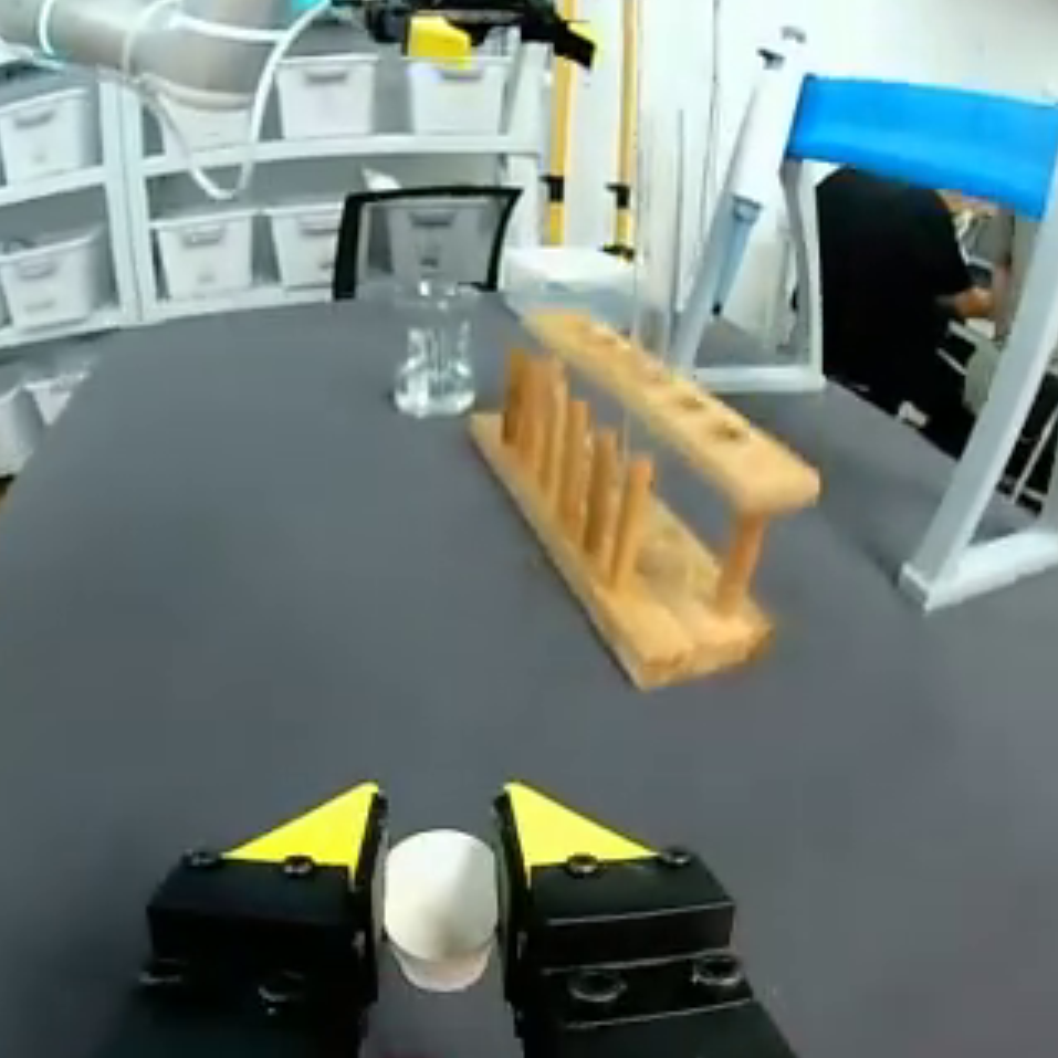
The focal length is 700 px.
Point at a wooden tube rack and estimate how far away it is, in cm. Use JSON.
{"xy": [671, 608], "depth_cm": 28.4}
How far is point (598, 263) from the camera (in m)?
0.669
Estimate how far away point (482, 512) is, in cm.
37.5
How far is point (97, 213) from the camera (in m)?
1.848
